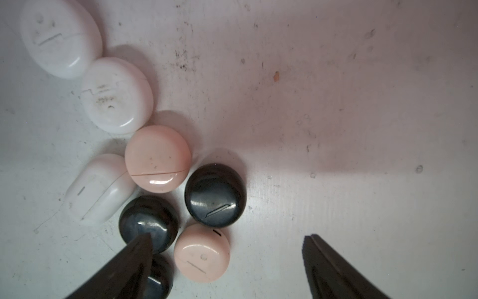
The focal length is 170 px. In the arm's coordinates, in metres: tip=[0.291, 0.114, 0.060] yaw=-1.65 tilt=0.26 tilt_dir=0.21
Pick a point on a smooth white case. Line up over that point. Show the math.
Smooth white case: pixel (103, 186)
Spot straight below the gripper: (235, 211)
Offset right in the picture ≈ -0.101 m
Offset up in the picture ≈ 0.017 m
Picture right, in the arm's axes = (cos(yaw), sin(yaw)) = (cos(-1.65), sin(-1.65)) = (-0.079, -0.997)
Picture up, in the arm's axes = (-sin(yaw), cos(yaw)) = (0.997, -0.079)
Move = offset right × picture right + offset up × picture up = -0.101 × (-0.079, -0.997) + 0.017 × (0.997, -0.079) = (0.025, 0.099) m
New position = tip + move = (0.291, 0.114) + (0.025, 0.099) = (0.316, 0.213) m
Distance to move = √(0.025² + 0.099²) = 0.102 m
Already lined up (within 0.02 m)? 0.102 ≥ 0.02, so no
